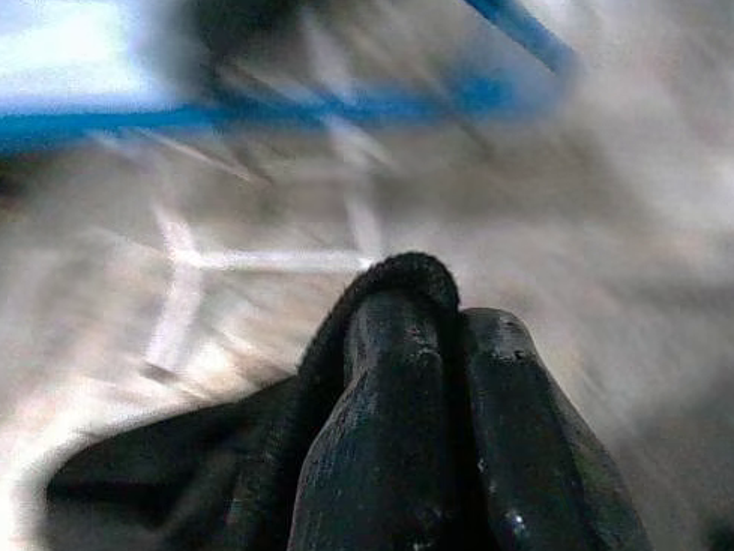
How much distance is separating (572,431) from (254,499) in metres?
0.039

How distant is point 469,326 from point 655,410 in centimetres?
80.5

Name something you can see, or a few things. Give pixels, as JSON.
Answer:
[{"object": "black garment", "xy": [137, 496]}]

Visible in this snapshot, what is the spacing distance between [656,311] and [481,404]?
857mm

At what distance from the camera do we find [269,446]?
77mm

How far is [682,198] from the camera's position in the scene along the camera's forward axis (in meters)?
0.892

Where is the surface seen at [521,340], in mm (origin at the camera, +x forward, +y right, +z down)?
(79, 20, 8)

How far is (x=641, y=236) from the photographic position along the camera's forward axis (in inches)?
34.82

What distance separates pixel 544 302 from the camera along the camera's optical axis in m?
0.889

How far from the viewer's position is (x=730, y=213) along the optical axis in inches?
33.61

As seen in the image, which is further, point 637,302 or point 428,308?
point 637,302

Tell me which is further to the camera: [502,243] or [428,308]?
[502,243]

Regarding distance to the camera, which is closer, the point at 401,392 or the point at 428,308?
the point at 401,392

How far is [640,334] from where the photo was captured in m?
0.823

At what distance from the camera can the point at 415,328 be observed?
0.262 feet

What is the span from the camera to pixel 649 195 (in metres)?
0.914

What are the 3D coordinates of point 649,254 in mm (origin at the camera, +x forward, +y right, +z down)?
(868, 410, -31)

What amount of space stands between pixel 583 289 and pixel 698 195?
0.224 metres
